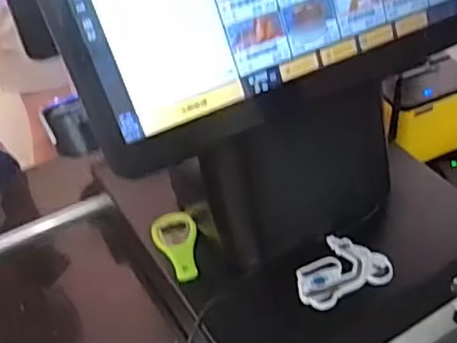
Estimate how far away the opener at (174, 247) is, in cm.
63.8
